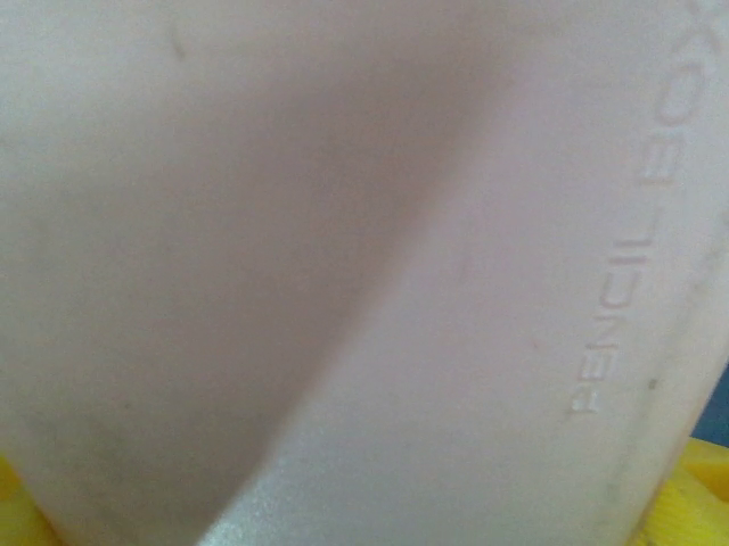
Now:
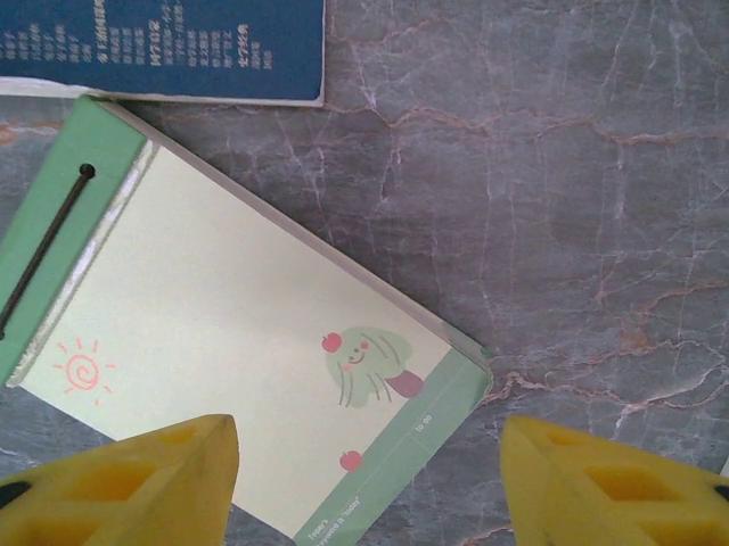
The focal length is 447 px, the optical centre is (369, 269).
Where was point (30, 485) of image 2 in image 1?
on the gripper
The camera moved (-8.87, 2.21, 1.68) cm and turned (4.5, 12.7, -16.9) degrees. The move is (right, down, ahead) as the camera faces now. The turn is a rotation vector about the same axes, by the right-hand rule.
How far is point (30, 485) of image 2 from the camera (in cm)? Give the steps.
In image 1: it moves with the camera, so can't triangulate
Depth by eye ≈ 6.3 cm
